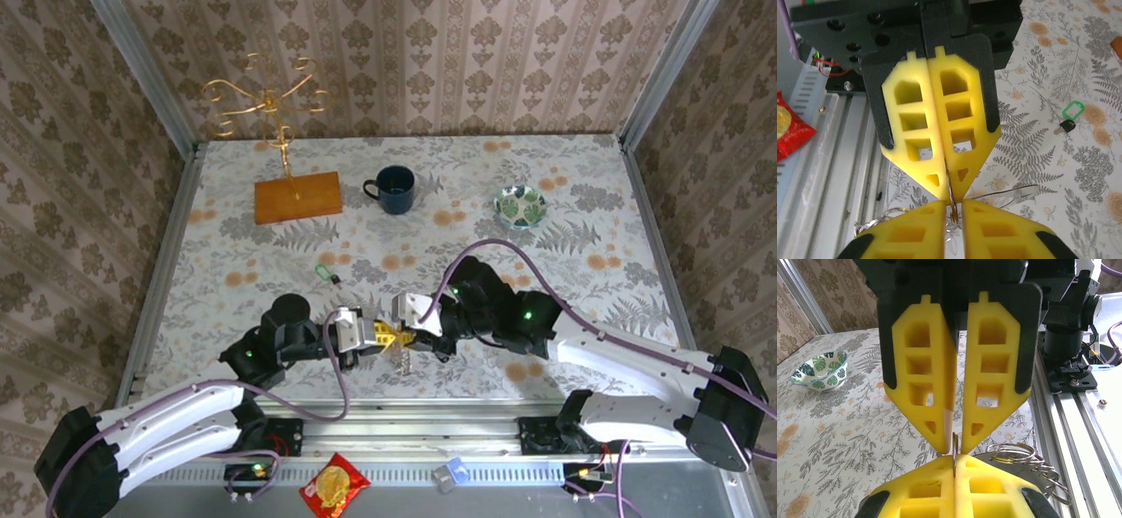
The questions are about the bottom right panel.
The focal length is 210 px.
### camera to point column 942, row 476 distance pls
Give it in mm. No need to be exact. Answer in a sentence.
The z-distance from the camera to point column 942, row 476 is 72 mm.

### camera to point column 983, row 270 distance pls
Give it in mm. No need to be exact. Answer in a sentence.
The z-distance from the camera to point column 983, row 270 is 75 mm.

### camera to point column 1090, row 444 distance pls
Give it in mm. No need to be exact. Answer in a sentence.
The z-distance from the camera to point column 1090, row 444 is 267 mm.

